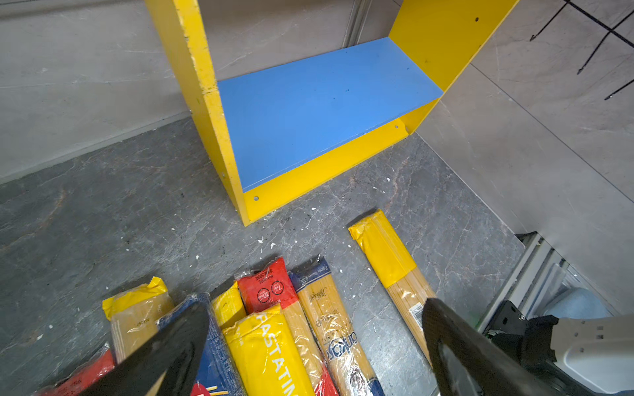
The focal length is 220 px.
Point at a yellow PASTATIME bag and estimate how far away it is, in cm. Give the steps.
Position in the image: (263, 348)
Edges: (239, 372), (296, 349)
Span in pixels = √((296 - 239)² + (372 - 349)²) = 61 px
True span ≈ 8.2 cm
Distance from the camera = focal length × true span / span in pixels = 220 × 8.2 / 61 = 29.6 cm
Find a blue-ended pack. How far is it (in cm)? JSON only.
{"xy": [219, 381], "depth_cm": 28.2}
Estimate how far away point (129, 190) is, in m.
0.425
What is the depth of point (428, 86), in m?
0.509
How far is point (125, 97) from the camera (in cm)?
44.3
